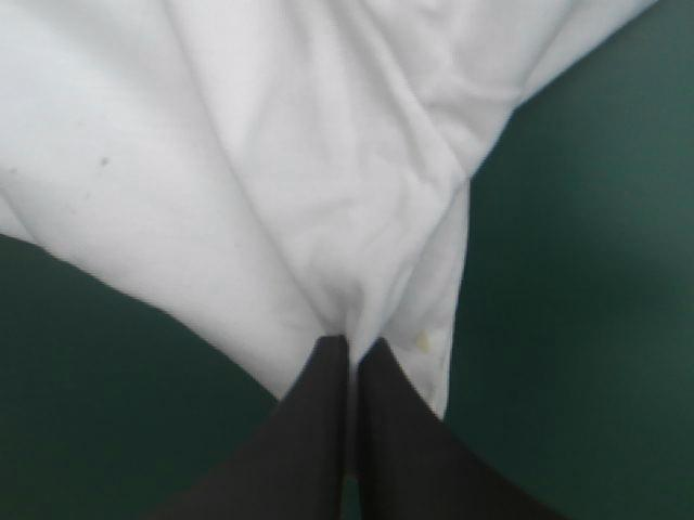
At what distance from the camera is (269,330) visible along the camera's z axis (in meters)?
0.149

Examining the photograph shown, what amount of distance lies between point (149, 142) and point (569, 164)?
0.114 metres

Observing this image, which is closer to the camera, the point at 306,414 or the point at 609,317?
the point at 306,414

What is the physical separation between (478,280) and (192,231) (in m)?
0.082

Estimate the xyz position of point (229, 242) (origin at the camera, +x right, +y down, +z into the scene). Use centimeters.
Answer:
(-3.3, 0.2, 15.1)

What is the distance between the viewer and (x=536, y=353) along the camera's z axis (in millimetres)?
150

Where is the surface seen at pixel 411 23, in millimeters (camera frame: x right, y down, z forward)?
(16, -52, 131)

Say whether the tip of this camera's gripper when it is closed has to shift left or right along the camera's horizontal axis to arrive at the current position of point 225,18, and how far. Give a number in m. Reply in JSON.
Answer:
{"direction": "left", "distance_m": 0.032}

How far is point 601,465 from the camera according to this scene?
0.150 metres

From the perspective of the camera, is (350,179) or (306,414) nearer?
(306,414)

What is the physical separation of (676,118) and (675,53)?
0.015 m

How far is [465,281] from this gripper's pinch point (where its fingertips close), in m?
0.049

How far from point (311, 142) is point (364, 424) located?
75 mm

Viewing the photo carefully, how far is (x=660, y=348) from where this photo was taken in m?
0.139

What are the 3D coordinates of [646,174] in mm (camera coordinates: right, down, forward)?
(74, -15, 133)

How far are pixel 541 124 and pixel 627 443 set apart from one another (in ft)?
0.294

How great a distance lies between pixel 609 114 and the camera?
0.438 feet

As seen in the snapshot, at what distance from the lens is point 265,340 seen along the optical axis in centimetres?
14.9

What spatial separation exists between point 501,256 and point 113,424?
15.0cm

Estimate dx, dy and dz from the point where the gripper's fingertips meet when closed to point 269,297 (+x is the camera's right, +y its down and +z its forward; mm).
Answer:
(-23, -15, 27)

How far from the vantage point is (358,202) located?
0.138 metres

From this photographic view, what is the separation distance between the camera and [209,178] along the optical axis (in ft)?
0.496

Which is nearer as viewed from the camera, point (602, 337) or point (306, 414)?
point (306, 414)

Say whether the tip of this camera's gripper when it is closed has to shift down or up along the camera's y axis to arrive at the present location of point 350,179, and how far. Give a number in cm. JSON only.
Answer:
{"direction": "up", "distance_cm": 4.7}

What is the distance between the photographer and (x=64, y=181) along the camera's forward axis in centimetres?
15.5
